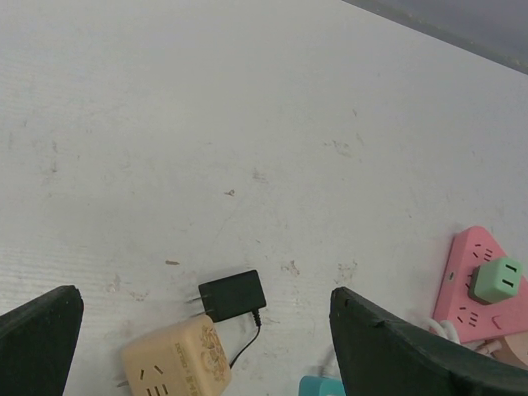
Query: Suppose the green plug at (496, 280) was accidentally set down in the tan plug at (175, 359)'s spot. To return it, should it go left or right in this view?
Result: right
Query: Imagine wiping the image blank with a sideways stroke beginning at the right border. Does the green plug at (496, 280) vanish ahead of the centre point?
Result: yes
